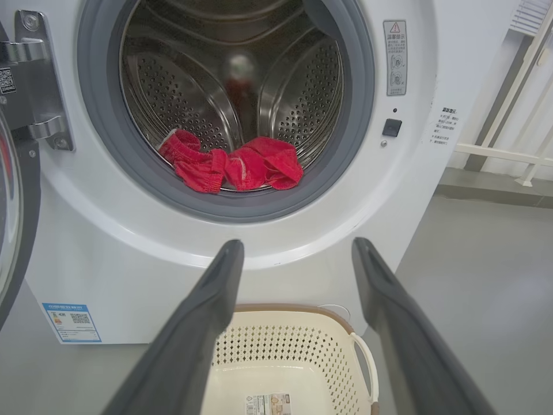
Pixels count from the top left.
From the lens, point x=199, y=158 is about 0.45 meters away.
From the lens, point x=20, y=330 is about 0.56 meters away.
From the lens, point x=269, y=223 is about 0.44 meters away.
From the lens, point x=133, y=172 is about 0.37 meters away.
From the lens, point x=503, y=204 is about 1.30 meters away.
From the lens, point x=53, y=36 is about 0.28 meters away.
